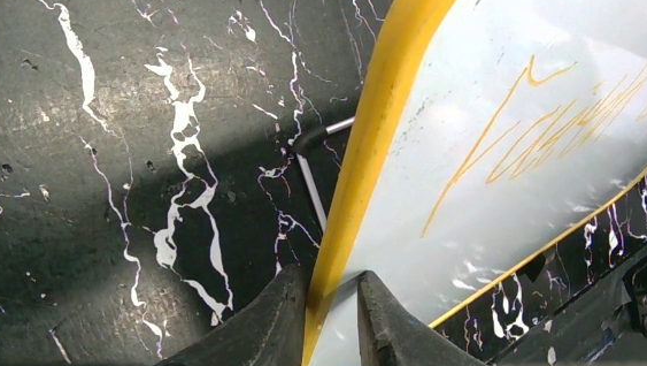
**Question:** Estimate depth: the point at column 343, row 50. (Unit: centimeters) Roughly is fine. Digits only.
**Answer:** 33

**Question:** Estimate depth: the point at column 122, row 115. (Unit: centimeters) Roughly is fine. Digits only.
**Answer:** 26

**Question:** Estimate depth: the point at column 398, row 334. (Unit: centimeters) Roughly is fine. Digits only.
**Answer:** 9

**Question:** Estimate depth: the point at column 224, row 93. (Unit: centimeters) Roughly is fine. Digits only.
**Answer:** 29

**Question:** Estimate depth: the point at column 436, row 191. (Unit: centimeters) Roughly is fine. Digits only.
**Answer:** 13

**Question:** Estimate depth: the point at column 277, row 4. (Unit: centimeters) Roughly is fine. Digits only.
**Answer:** 30

